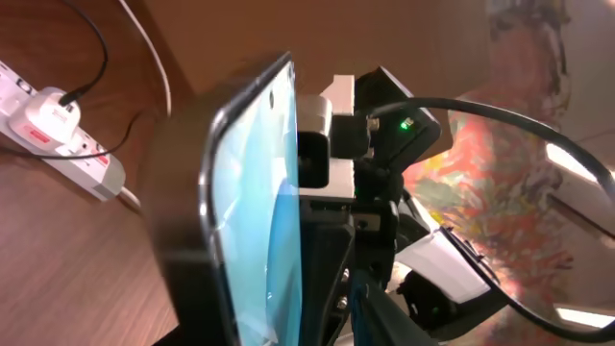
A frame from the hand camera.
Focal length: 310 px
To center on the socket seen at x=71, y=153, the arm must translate left.
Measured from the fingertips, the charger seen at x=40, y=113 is thirty-seven centimetres away.
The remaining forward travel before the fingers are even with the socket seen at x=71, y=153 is twenty-seven centimetres.
